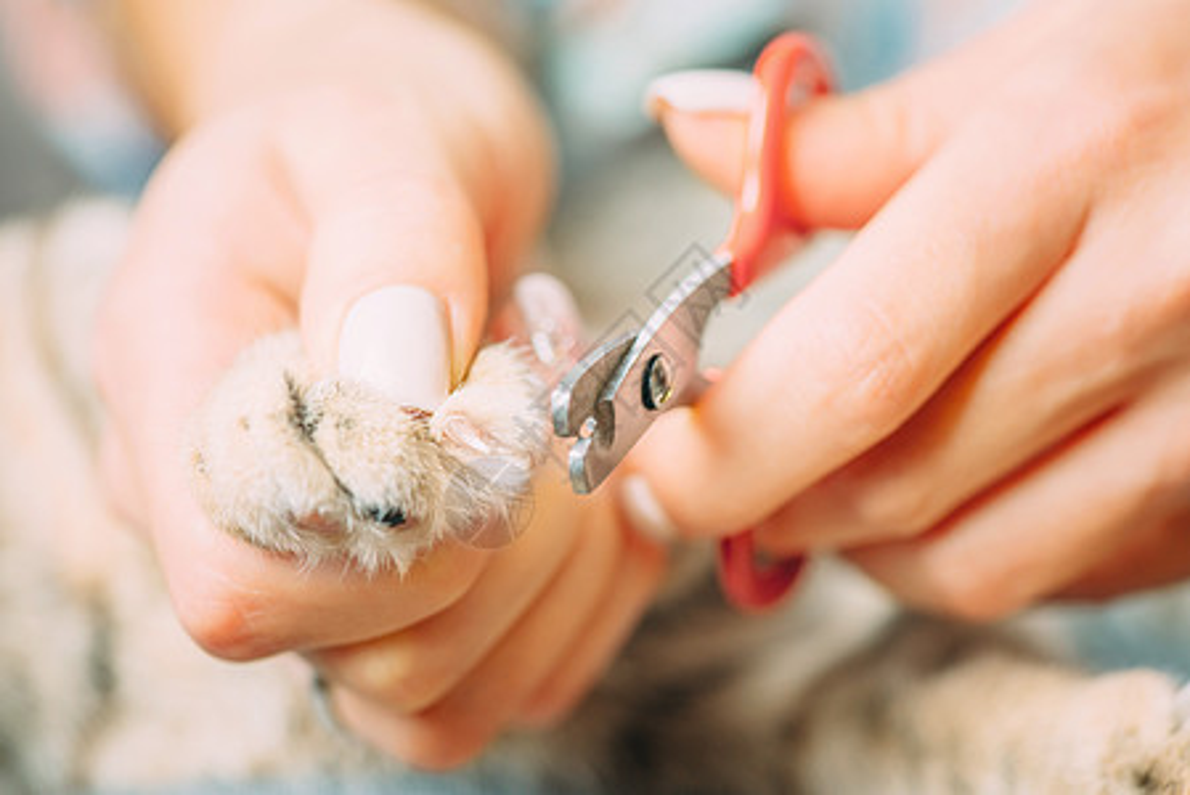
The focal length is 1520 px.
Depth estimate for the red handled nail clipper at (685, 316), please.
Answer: 17.4 centimetres
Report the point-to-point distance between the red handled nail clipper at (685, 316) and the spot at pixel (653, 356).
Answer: 0.9 centimetres
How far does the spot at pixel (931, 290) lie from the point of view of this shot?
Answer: 17.4 centimetres
